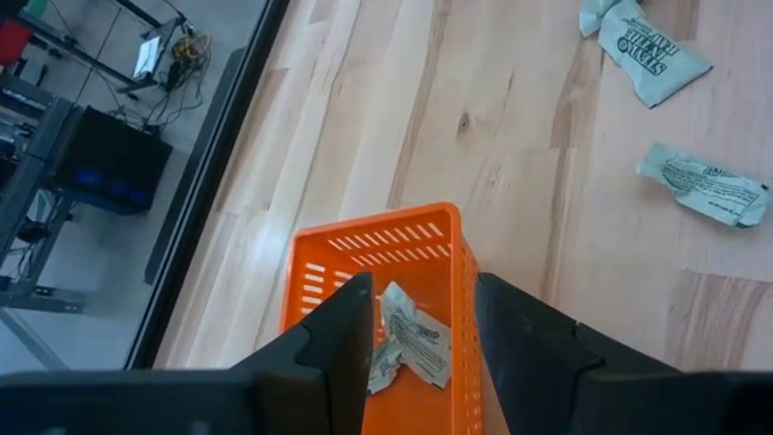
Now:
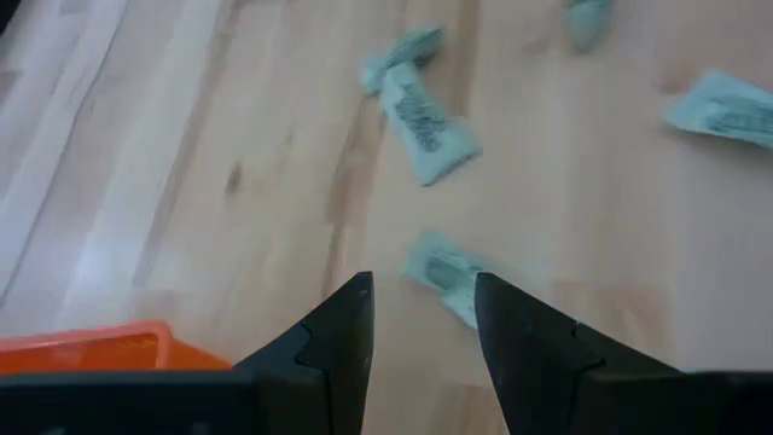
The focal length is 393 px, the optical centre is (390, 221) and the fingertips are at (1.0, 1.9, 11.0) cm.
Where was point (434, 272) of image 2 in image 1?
[668, 175]
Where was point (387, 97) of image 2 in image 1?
[607, 34]
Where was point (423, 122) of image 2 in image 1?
[647, 50]
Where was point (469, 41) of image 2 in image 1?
out of view
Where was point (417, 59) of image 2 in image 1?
out of view
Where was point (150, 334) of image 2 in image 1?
[444, 211]
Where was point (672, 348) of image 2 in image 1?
out of view
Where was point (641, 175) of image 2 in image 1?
out of view
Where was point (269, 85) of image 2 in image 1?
[488, 44]
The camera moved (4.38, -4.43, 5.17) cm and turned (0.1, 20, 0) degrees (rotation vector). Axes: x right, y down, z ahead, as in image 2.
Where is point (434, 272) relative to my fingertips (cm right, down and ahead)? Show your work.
Match in image 1: (668, 175)
Lens distortion: small
Without the rotation = (668, 175) rotated by (-0.1, -20, 0) degrees = (497, 183)
Parallax in y = 183 - 272 = -89 px
Pixels from centre = 183 - 221 = -38 px
Depth = (focal length × move down - pixels from centre × move ahead) / parallax = (393 × (-4.43) - (-38) × 5.17) / (-89) = (-1740.99 - (-196.46)) / (-89) = -1544.53 / (-89) = 17.4 cm
Right of the camera = (x - centre x) × depth / focal length = (434 - 390) × 17.4 / 393 = 1.9 cm
Down from the camera = (y - centre y) × depth / focal length = (272 - 221) × 17.4 / 393 = 2.3 cm
Offset = (right, down, depth) - fingertips = (1.9, 2.3, 17.4) - (1.0, 1.9, 11.0) = (0.9, 0.4, 6.4) cm
Would closing now pinch that exact spot? no
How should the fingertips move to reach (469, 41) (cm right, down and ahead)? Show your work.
Match in image 1: out of view, so can't triangulate
Depth ≈ 21.6 cm
Right of the camera = (x - centre x) × depth / focal length = (469 - 390) × 21.6 / 393 = 4.3 cm
Down from the camera = (y - centre y) × depth / focal length = (41 - 221) × 21.6 / 393 = -9.9 cm
Offset = (right, down, depth) - fingertips = (4.3, -9.9, 21.6) - (1.0, 1.9, 11.0) = (3.3, -11.8, 10.6) cm
Would closing now pinch that exact spot? no
